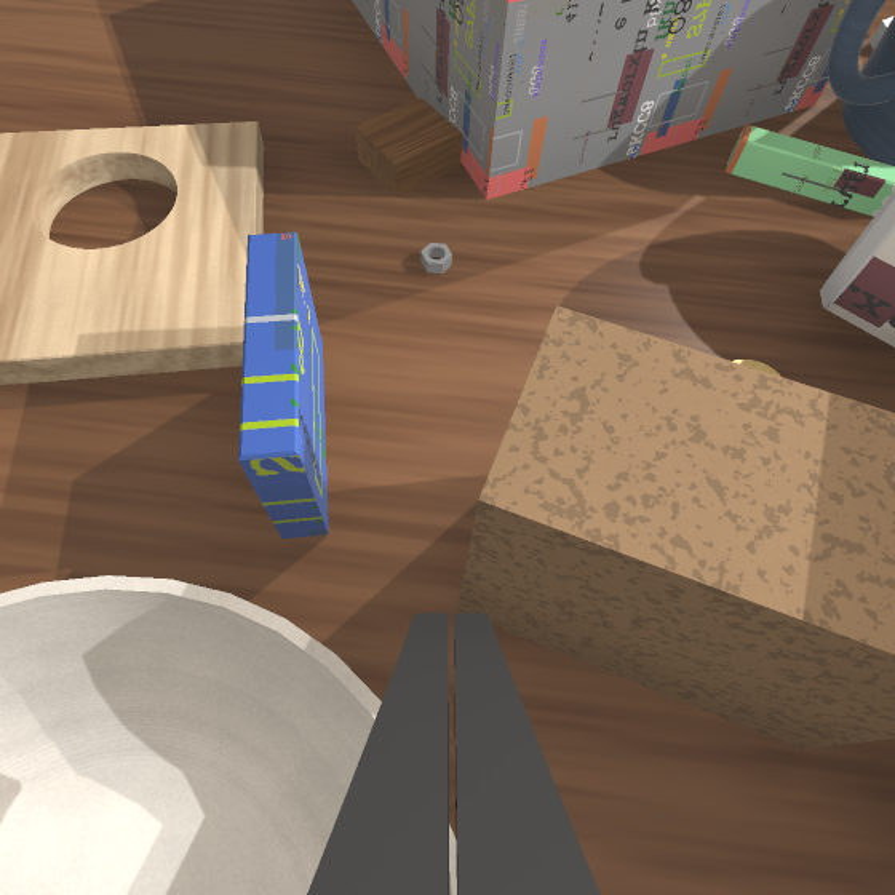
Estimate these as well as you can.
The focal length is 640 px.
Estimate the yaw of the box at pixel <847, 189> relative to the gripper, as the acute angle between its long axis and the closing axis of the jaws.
24 deg
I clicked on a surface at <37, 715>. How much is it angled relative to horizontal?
36 deg
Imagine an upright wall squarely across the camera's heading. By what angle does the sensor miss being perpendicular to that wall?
28 deg
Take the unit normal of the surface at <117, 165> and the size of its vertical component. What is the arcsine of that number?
0 deg
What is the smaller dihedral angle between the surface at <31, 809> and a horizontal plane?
0 deg
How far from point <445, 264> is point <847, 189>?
0.159 meters
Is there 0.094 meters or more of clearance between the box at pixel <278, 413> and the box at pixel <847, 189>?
yes
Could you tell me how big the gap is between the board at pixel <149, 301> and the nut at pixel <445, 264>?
0.056 meters
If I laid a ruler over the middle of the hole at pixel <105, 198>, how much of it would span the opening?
0.049 meters
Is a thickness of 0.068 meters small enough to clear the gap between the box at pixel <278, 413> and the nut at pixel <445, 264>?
no
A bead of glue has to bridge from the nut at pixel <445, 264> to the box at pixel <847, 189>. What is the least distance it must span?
0.123 meters
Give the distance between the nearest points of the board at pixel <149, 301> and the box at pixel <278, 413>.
0.007 meters
